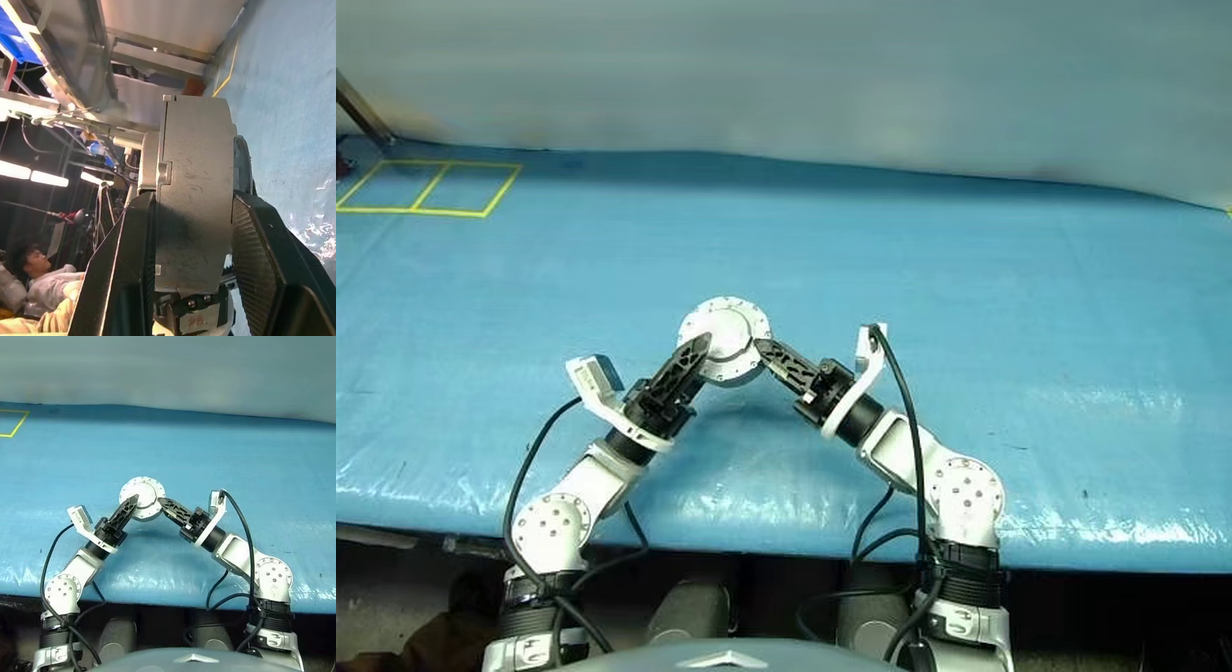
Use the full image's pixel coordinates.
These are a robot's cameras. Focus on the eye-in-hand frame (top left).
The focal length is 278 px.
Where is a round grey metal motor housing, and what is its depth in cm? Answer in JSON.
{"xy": [192, 211], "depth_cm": 9.1}
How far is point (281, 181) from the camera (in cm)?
29.1
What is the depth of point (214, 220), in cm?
9.0
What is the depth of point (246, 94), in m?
0.485
